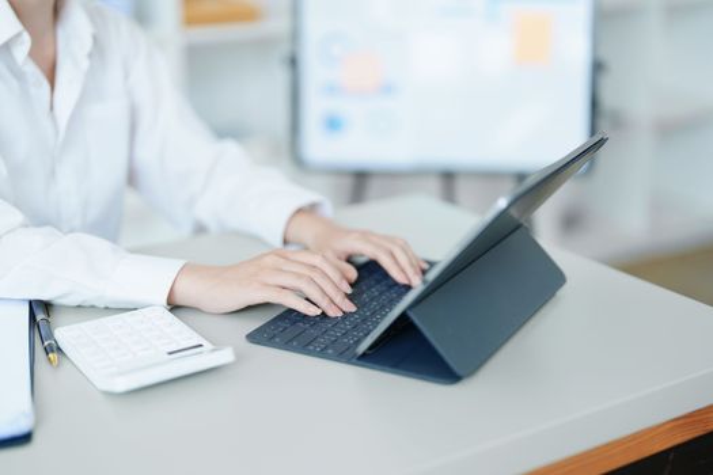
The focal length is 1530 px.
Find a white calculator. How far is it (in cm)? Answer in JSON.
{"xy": [137, 349], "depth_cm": 151.9}
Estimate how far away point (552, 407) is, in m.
1.43
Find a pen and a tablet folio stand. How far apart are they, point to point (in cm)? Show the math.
Pen: pixel (45, 331), depth ~ 159.7 cm
Tablet folio stand: pixel (469, 312), depth ~ 153.8 cm
Gap in the image plane ~ 43.8 cm
Depth gap = 159.7 - 153.8 = 5.9 cm
Distance = sqrt(gap in the image plane**2 + depth gap**2) = sqrt(43.8**2 + 5.9**2) = 44.2 cm
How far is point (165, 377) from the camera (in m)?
1.48
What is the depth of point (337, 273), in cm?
167.7
